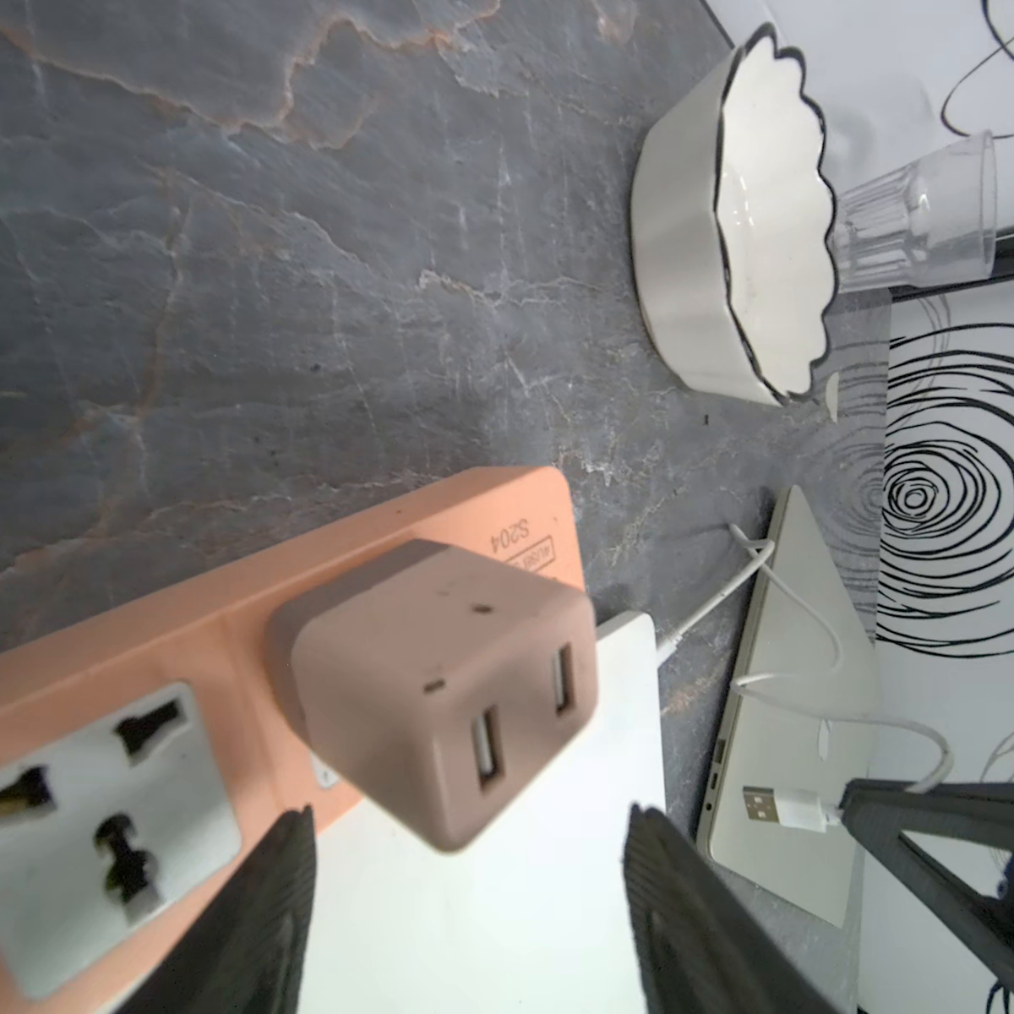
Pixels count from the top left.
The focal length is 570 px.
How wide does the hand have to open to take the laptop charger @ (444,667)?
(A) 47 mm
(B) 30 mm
(A)

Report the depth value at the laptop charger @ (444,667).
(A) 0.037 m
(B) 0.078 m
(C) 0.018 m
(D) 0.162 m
(B)

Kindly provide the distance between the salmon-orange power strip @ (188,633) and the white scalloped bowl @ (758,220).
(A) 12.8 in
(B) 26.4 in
(A)

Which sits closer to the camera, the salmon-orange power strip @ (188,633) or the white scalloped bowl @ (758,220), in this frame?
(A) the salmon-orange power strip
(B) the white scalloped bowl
(A)

